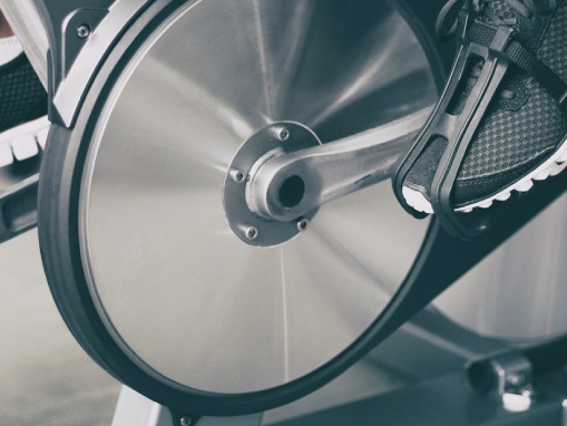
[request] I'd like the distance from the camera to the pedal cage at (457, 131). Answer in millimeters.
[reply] The pedal cage at (457, 131) sits about 903mm away.
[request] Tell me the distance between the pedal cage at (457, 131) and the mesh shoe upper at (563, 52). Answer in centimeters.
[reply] I'd say 9.1cm.
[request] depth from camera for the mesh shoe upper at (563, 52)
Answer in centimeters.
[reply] The mesh shoe upper at (563, 52) sits about 92.5cm away.
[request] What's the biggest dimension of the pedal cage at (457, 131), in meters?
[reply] Maybe 0.135m.
